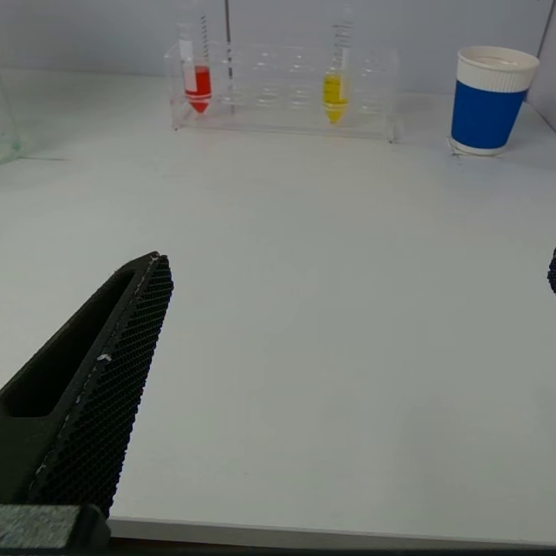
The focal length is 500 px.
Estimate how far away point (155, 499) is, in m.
0.214
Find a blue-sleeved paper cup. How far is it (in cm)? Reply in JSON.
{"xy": [494, 72], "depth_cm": 45.7}
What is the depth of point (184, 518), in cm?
20.8
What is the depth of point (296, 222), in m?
0.394
